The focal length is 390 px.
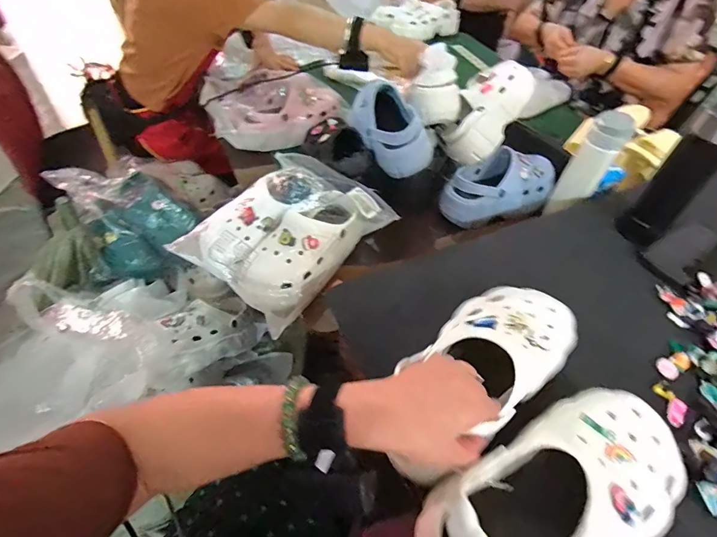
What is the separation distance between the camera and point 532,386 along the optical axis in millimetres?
389

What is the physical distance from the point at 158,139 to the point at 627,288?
1168mm

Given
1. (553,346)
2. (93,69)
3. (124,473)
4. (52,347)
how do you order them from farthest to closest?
1. (93,69)
2. (52,347)
3. (553,346)
4. (124,473)

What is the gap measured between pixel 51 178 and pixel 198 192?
0.981 feet

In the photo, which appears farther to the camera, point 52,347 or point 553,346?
point 52,347

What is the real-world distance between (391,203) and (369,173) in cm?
9.9

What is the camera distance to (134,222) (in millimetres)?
833

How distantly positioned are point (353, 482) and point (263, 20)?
920 millimetres

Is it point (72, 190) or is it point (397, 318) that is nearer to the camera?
point (397, 318)

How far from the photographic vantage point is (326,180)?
0.680 m

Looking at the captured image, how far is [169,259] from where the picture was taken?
0.854m

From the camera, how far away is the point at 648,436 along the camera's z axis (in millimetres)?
355

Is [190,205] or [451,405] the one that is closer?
[451,405]

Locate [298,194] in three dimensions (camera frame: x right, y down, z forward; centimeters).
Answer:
(-9.8, -12.1, 64.0)

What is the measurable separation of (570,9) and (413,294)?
3.908 feet

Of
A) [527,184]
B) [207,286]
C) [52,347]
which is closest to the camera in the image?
[52,347]

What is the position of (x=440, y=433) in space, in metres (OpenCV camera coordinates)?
(0.061, 0.124, 0.292)

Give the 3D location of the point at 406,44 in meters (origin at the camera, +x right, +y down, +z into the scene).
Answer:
(0.099, -0.465, 0.815)

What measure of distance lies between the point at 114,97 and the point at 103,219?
390mm

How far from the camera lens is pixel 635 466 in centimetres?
33.7

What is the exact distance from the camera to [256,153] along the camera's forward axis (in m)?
0.908

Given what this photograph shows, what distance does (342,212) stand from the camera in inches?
26.14

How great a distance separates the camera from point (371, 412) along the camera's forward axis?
28.9 centimetres
